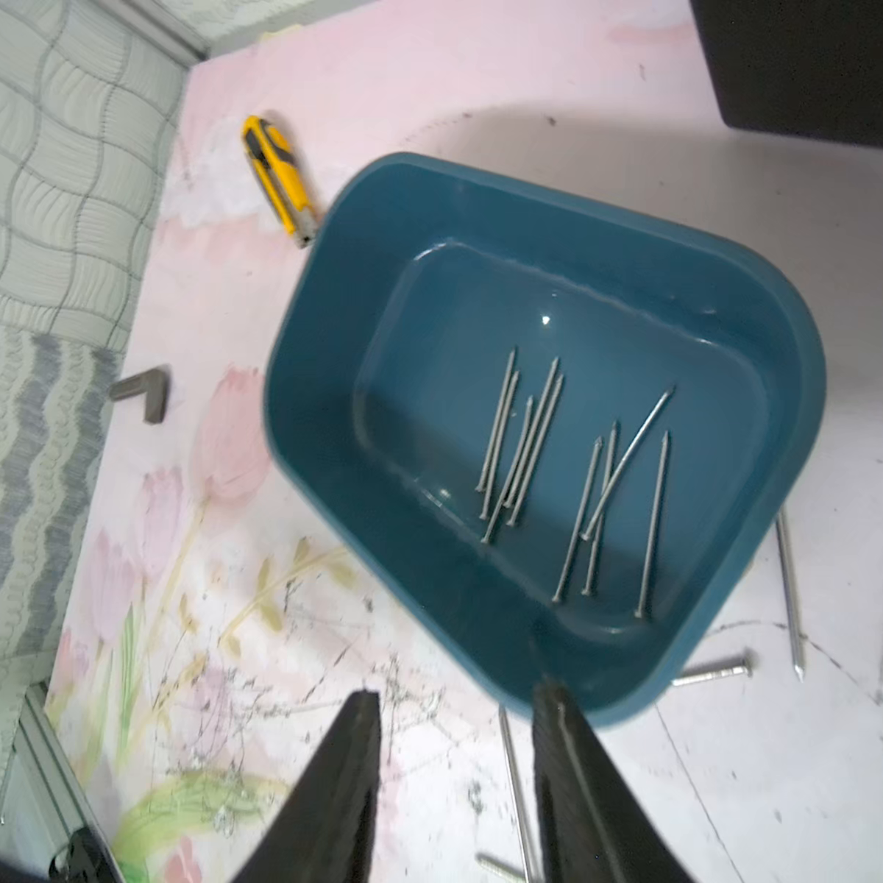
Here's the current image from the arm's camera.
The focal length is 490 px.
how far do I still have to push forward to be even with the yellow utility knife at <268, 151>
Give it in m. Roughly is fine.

0.38 meters along the approach axis.

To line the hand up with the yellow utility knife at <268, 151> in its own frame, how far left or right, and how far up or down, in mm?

Go 149 millimeters to the left and 98 millimeters up.

